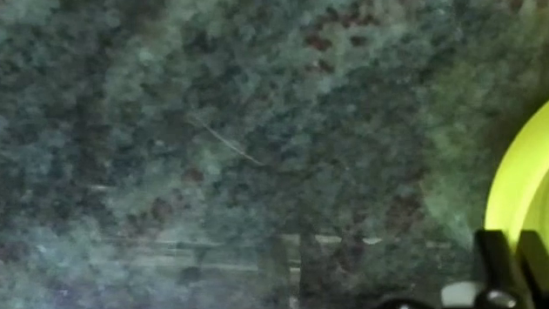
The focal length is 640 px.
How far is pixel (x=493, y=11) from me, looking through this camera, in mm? 183 millimeters.
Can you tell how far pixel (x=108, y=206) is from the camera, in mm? I'd say 202 millimeters.
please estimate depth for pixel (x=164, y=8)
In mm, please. Maybe 184 millimeters.
